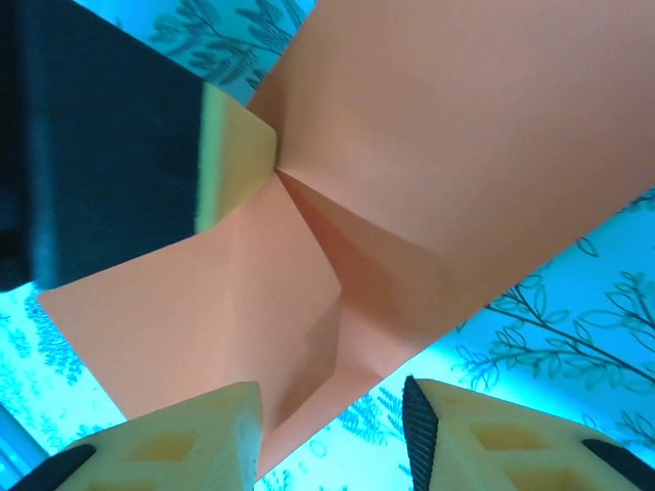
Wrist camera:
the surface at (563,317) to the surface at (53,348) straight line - 23.9cm.
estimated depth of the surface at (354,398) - 13.0cm.
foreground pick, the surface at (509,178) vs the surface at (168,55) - The surface at (509,178).
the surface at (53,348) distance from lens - 21.2cm.
